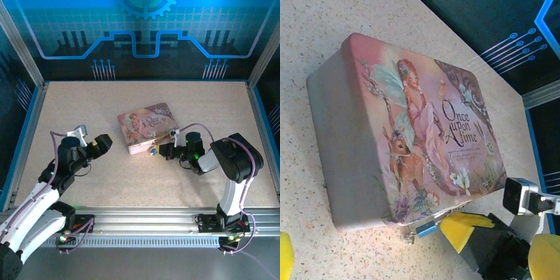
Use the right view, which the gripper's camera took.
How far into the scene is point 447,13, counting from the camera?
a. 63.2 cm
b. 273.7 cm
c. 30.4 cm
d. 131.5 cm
a. 63.2 cm

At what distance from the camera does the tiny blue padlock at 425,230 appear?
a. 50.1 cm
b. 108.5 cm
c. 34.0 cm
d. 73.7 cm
c. 34.0 cm

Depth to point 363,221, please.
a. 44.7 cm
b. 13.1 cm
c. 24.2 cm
c. 24.2 cm

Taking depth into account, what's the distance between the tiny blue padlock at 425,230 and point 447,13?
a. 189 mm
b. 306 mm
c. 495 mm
c. 495 mm

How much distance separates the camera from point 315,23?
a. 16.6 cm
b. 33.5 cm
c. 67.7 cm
b. 33.5 cm

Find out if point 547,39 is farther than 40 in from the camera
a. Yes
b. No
b. No

